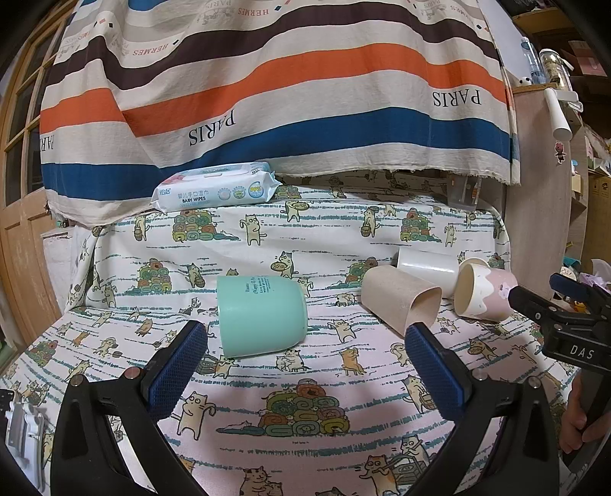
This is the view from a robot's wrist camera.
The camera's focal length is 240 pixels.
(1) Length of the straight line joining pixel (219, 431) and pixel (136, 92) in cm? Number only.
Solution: 52.0
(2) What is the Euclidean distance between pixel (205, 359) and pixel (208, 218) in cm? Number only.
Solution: 21.8
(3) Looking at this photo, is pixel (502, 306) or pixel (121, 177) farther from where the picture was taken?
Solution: pixel (121, 177)
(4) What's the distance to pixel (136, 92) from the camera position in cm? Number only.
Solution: 26.8
